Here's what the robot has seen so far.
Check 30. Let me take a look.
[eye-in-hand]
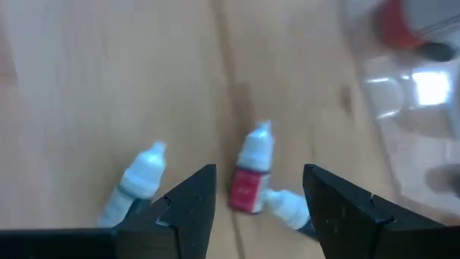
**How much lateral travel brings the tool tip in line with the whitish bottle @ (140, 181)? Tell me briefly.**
For the whitish bottle @ (140, 181): 5.8 cm to the left.

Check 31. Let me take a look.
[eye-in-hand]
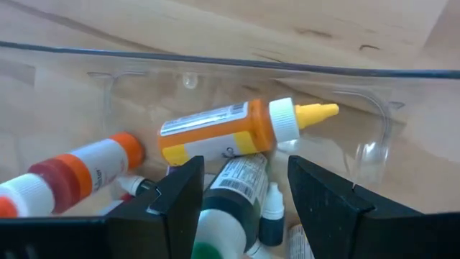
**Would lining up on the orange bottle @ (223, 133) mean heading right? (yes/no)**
no

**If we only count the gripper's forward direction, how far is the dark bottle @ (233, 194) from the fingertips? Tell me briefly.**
Approx. 0.7 cm.

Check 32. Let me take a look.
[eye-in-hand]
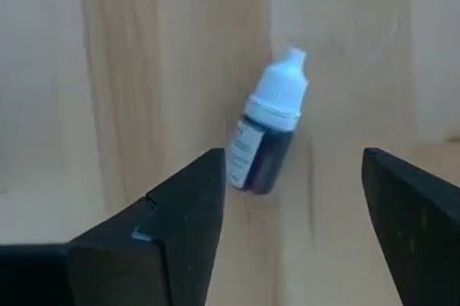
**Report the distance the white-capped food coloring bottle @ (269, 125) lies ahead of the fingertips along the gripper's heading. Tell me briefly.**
I'd say 1.3 cm.

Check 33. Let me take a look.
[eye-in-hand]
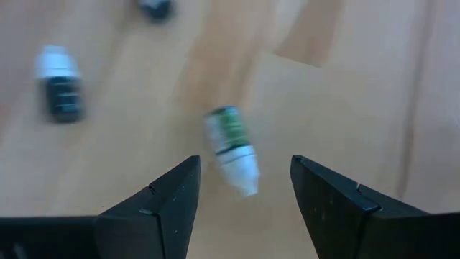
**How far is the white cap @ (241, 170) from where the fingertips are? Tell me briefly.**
Approximately 1.5 cm.

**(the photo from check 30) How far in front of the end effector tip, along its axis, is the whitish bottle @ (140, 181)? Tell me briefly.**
The whitish bottle @ (140, 181) is 0.5 cm ahead.

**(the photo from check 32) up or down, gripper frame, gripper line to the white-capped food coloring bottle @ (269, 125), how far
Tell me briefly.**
A correction of 0.8 cm up.

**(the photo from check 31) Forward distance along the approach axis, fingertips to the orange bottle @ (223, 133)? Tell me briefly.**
That'd be 4.3 cm.

